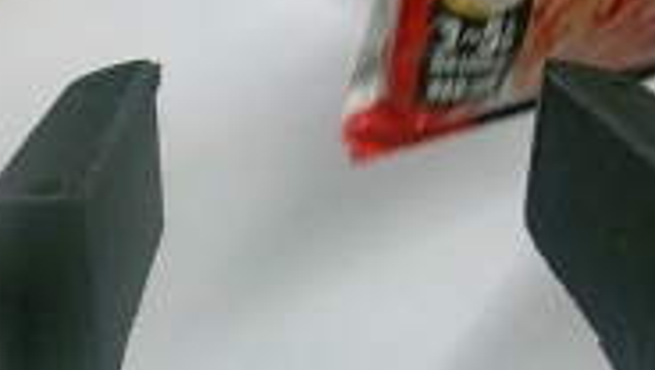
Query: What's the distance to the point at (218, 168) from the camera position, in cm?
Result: It's roughly 36.0 centimeters from the lens.
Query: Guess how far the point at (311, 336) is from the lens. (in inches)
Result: Around 12.1 inches.
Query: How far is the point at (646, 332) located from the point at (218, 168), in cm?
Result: Around 28.9 centimeters, point to point.
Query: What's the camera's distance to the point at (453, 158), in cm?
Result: Its depth is about 37.7 centimeters.
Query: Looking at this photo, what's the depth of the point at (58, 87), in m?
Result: About 0.387 meters from the camera.
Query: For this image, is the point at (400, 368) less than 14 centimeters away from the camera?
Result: no
